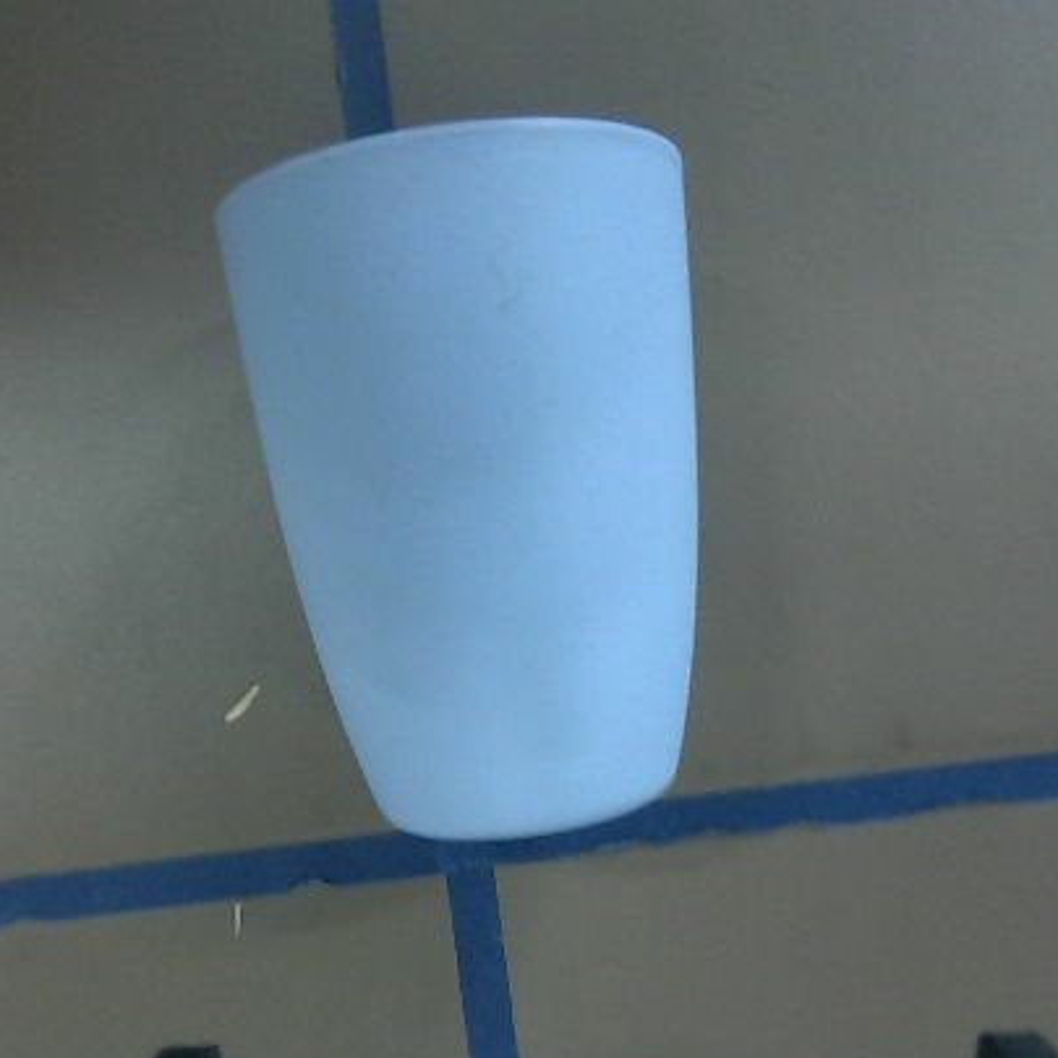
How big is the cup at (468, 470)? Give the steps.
Physical span ~ 10.6 cm
Endpoints: (444, 126), (495, 837)
Apparent span = sqrt((495 - 444)**2 + (837 - 126)**2) = 713 px
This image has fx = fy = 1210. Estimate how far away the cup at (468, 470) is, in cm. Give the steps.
Distance = focal length * physical span / apparent span = 1210 * 10.6 / 713 = 18.0 cm
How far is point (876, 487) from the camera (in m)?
0.25
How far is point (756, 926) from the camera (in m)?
0.25
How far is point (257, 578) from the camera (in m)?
0.24
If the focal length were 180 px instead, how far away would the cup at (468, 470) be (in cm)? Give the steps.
Distance = focal length * physical span / apparent span = 180 * 10.6 / 713 = 2.7 cm
